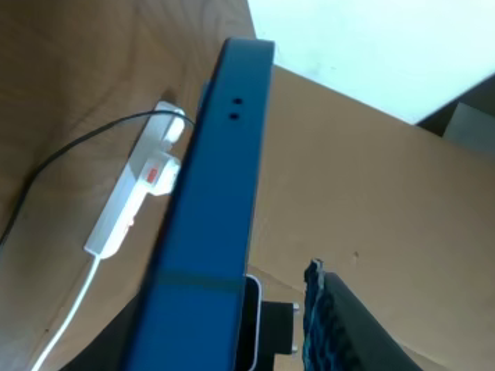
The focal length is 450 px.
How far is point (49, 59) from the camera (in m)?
0.325
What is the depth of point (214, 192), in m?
0.077
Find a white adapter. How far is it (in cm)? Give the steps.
Position in the image: (150, 171)
Edge pixels: (107, 258), (177, 118)
Span in the image = √((177 − 107)² + (258 − 118)²) = 157 px
True span ≈ 19.6 cm
Depth = focal length × true span / span in the image = 450 × 19.6 / 157 = 56.2 cm
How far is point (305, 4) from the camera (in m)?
0.634
